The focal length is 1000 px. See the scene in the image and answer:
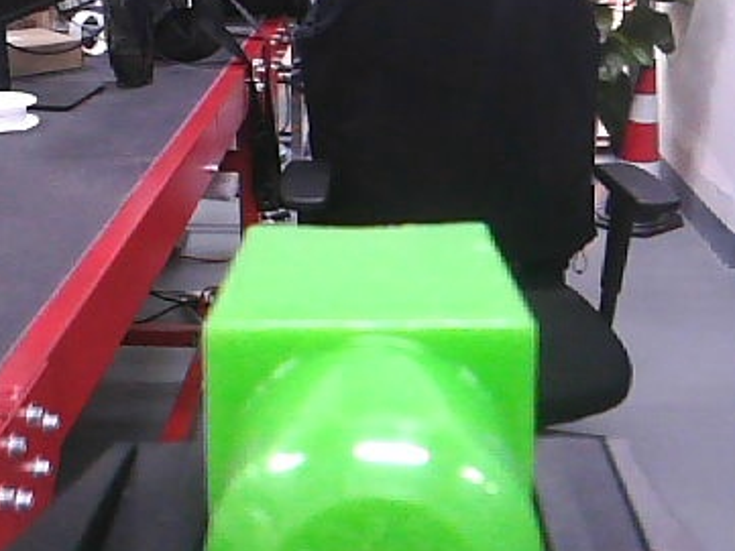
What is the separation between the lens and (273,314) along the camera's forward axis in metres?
0.096

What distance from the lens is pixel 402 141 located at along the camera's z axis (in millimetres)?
1811

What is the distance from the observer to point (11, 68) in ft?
5.645

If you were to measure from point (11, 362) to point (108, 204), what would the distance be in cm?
37.6

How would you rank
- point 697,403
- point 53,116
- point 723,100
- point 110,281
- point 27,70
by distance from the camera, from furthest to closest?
point 723,100 > point 697,403 > point 27,70 > point 53,116 > point 110,281

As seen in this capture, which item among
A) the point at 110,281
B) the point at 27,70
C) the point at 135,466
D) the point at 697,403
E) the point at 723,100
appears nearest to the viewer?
the point at 135,466

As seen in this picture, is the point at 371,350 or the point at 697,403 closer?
the point at 371,350

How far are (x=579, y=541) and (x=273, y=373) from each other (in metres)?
0.032

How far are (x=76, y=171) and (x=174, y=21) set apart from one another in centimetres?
64.6

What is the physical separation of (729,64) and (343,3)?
151.5 centimetres

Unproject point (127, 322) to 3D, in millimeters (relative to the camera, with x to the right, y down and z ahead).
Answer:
(-260, 50, 1092)

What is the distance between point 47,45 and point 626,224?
1054 millimetres

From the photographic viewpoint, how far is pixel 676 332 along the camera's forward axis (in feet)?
8.294

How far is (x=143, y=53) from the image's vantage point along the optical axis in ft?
5.522

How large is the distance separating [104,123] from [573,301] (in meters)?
0.847

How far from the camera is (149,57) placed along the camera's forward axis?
5.571 ft

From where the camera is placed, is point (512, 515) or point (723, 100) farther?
point (723, 100)

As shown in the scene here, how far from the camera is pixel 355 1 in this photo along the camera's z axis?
1753 mm

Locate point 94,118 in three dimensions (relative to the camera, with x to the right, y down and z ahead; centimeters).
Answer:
(-41.6, -24.0, 152.2)

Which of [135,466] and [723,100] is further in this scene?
[723,100]

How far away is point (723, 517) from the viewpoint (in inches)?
74.51

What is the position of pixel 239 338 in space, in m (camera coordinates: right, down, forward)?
(-0.012, 0.006, 0.094)

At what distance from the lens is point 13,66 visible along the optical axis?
67.71 inches
